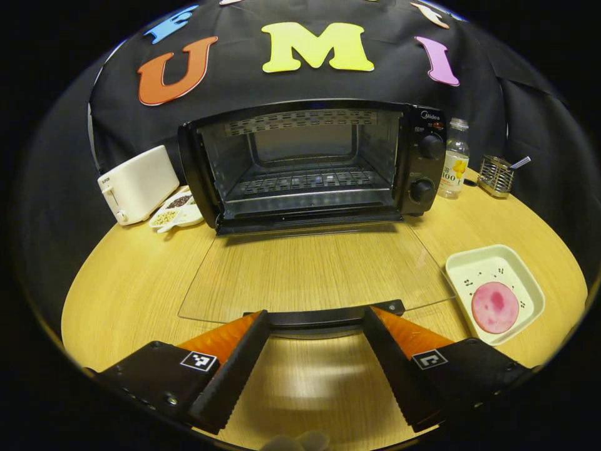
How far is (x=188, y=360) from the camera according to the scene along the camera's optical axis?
0.060 metres

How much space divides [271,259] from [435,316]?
0.649ft

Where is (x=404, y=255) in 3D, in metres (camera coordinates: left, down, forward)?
(-0.123, 0.041, 0.214)

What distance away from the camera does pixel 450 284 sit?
16.3 centimetres

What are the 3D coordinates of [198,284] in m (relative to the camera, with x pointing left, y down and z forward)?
(0.128, 0.081, 0.214)

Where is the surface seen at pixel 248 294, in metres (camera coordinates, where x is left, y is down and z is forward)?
(0.057, 0.083, 0.196)

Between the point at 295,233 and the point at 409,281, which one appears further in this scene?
the point at 295,233

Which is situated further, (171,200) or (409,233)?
(171,200)

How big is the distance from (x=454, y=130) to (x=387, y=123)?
0.577 feet

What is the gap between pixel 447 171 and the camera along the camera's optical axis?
0.914ft

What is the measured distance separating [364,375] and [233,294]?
15.9cm

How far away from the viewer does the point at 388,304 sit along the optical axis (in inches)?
6.06

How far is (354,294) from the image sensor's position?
0.180m

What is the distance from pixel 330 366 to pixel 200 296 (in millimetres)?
161

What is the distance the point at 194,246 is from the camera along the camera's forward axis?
0.922 feet

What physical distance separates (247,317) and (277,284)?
0.078 m

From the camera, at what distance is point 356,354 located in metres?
0.126

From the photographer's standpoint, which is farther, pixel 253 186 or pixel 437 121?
pixel 253 186

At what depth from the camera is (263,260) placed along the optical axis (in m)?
0.240

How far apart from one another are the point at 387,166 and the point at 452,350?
0.815 feet

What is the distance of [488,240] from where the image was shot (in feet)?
0.666

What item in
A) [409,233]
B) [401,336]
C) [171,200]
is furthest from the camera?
[171,200]

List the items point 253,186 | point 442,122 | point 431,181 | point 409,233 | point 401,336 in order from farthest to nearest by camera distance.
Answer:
point 253,186 > point 409,233 > point 431,181 > point 442,122 > point 401,336
